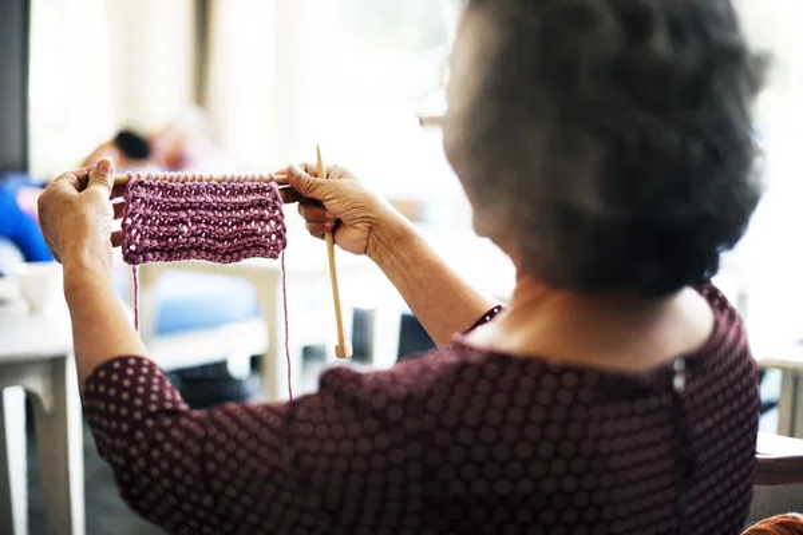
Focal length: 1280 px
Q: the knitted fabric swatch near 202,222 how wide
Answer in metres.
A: 0.171 metres
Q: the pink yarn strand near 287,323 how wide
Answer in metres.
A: 0.004 metres
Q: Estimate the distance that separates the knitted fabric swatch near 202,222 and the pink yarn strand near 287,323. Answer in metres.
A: 0.139 metres
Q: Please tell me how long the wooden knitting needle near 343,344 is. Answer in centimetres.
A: 22.7 centimetres
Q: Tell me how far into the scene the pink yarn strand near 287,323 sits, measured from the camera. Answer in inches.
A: 53.7 inches
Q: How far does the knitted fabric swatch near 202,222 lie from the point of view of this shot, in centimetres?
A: 135.9 centimetres
